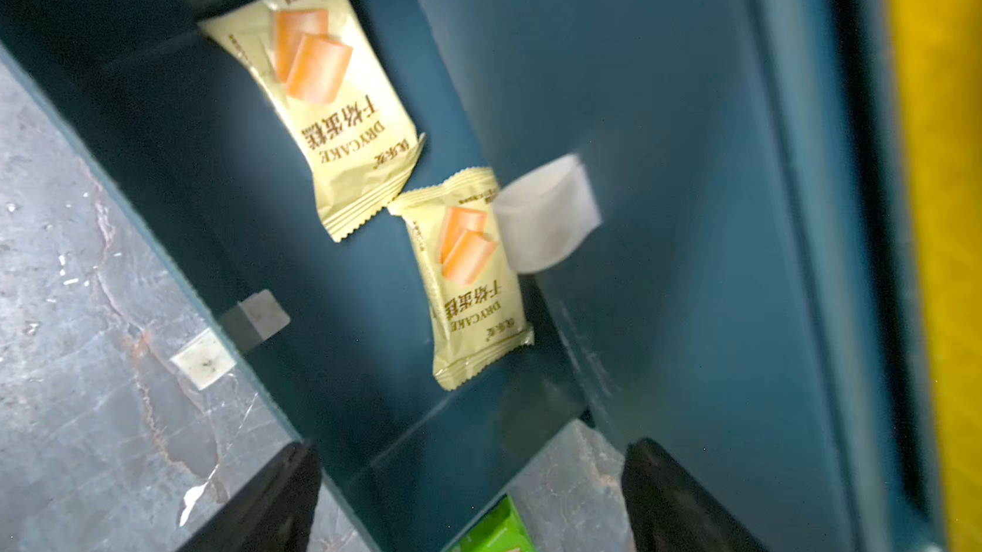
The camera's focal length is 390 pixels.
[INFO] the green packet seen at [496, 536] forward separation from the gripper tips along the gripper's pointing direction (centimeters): 6
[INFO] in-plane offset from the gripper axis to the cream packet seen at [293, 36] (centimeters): left by 7, up by 8
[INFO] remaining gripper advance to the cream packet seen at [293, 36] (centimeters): 10
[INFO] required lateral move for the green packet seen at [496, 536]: right
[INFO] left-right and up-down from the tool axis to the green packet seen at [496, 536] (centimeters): right by 1, down by 13
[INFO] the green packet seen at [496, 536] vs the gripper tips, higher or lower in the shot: lower
